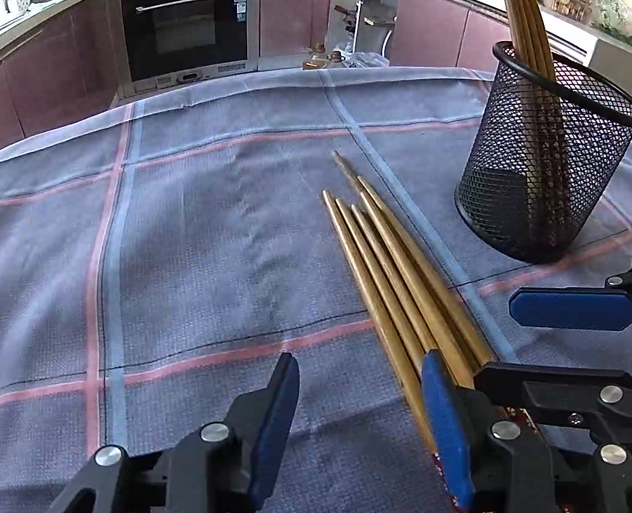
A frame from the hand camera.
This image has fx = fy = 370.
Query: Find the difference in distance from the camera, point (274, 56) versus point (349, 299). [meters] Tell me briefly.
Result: Point (274, 56) is more remote from the camera than point (349, 299) by 2.009 metres.
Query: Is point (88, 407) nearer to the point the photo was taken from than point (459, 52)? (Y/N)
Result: Y
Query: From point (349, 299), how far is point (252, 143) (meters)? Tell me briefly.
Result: The actual distance between point (349, 299) and point (252, 143) is close to 0.133 metres.
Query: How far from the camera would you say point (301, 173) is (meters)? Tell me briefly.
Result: Seen from the camera, point (301, 173) lies at a depth of 0.219 metres.
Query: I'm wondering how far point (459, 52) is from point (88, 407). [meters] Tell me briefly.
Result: Taking depth into account, point (88, 407) and point (459, 52) are 1.154 metres apart.
